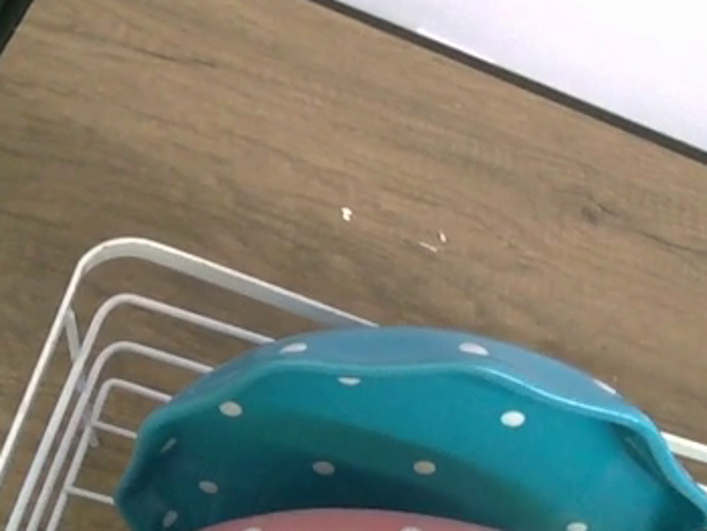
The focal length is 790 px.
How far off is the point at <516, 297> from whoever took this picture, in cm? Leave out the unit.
48.0

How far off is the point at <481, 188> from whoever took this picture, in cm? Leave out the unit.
51.5

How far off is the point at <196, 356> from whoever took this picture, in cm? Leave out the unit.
38.9

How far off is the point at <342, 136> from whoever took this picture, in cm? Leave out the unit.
49.6

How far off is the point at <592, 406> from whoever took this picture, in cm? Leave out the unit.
20.9

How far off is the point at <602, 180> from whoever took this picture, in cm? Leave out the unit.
56.1

